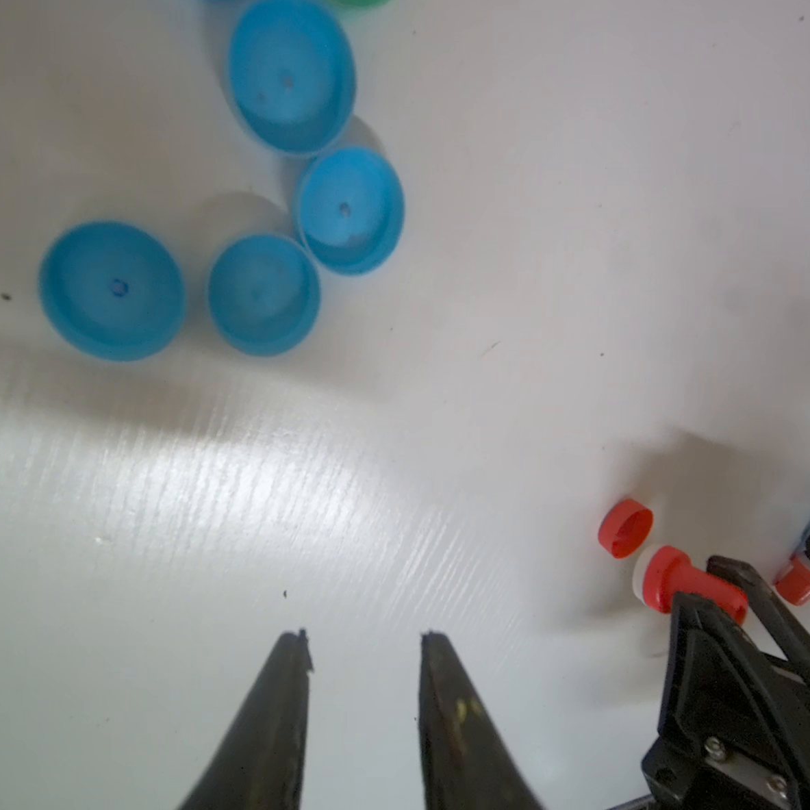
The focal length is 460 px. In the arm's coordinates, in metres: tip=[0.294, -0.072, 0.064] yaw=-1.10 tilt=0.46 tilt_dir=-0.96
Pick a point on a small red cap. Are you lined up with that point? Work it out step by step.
Small red cap: at (628, 523)
Spot straight below the gripper: (289, 513)
Offset right in the picture ≈ 0.158 m
Offset up in the picture ≈ -0.053 m
Picture right, in the arm's axes = (cos(yaw), sin(yaw)) = (cos(-1.10), sin(-1.10)) = (0.454, -0.891)
Picture up, in the arm's axes = (-sin(yaw), cos(yaw)) = (0.891, 0.454)
Move = offset right * picture right + offset up * picture up = 0.158 * (0.454, -0.891) + (-0.053) * (0.891, 0.454) = (0.025, -0.165) m
New position = tip + move = (0.294, -0.072) + (0.025, -0.165) = (0.319, -0.237) m
Distance to move = sqrt(0.025^2 + (-0.165)^2) = 0.167 m
Lined up (within 0.02 m)? 0.167 >= 0.02, so no
